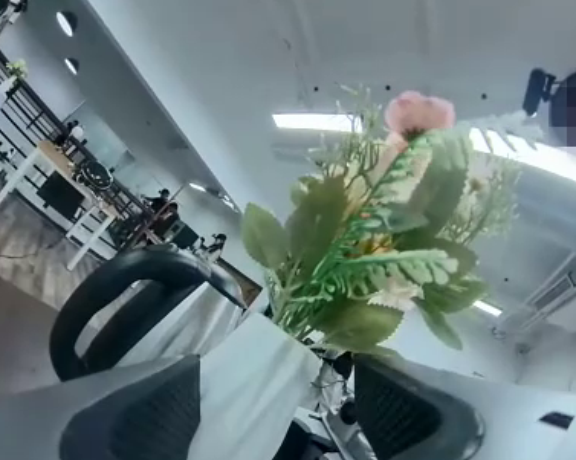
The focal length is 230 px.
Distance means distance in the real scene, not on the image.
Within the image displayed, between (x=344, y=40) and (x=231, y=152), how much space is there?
7.629ft

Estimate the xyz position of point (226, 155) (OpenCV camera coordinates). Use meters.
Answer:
(-0.985, -1.232, 3.641)

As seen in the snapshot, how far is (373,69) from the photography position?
2.207 metres

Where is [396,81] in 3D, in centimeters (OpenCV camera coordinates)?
(115.7, -159.4, 215.8)

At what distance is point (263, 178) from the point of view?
4.450m

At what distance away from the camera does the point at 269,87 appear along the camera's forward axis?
3.180 m

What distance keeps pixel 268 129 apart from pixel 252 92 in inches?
26.08

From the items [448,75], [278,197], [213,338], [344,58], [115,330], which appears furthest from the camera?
[278,197]

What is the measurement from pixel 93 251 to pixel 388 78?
156.89 inches

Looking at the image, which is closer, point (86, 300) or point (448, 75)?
point (86, 300)

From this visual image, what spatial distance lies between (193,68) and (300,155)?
2.025 metres

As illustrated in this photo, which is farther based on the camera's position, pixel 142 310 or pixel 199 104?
pixel 199 104

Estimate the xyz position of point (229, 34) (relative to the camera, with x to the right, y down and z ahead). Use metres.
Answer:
(-0.767, -2.718, 2.651)

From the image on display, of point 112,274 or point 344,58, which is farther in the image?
point 344,58

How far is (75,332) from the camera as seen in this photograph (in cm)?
13.9

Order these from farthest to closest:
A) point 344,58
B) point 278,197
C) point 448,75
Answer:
point 278,197 → point 344,58 → point 448,75

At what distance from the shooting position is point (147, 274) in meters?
0.185

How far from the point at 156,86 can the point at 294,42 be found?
1793 millimetres

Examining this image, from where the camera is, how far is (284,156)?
401.9cm

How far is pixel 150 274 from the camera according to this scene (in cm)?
18.8

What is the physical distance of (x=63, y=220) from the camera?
7.158 ft

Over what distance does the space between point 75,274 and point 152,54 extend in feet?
8.859

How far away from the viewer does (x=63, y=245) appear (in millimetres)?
1838
